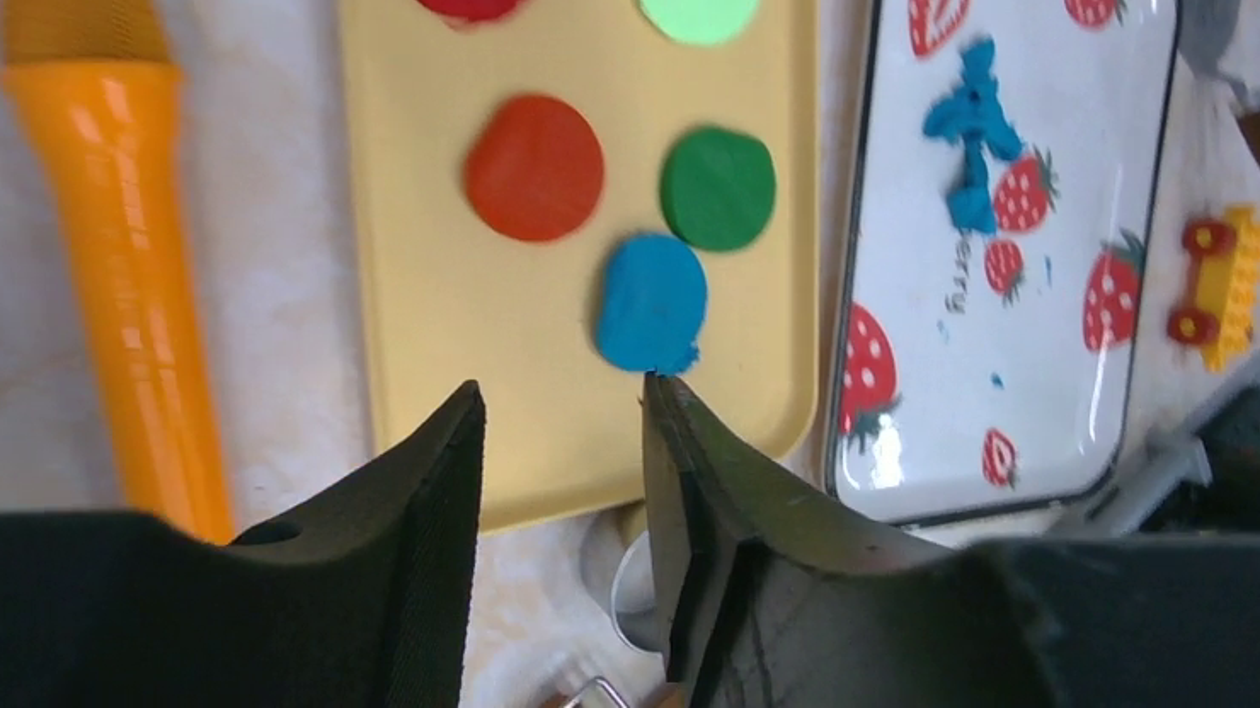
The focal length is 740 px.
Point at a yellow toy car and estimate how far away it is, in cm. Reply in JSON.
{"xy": [1226, 240], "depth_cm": 50.9}
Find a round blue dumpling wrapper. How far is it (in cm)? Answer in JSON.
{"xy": [654, 281], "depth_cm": 33.6}
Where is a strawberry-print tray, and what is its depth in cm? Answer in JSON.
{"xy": [1025, 0], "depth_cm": 42.6}
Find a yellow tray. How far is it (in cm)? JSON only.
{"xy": [479, 300], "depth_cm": 30.6}
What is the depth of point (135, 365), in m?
0.230
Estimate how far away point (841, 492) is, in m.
0.401
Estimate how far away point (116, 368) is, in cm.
23.0
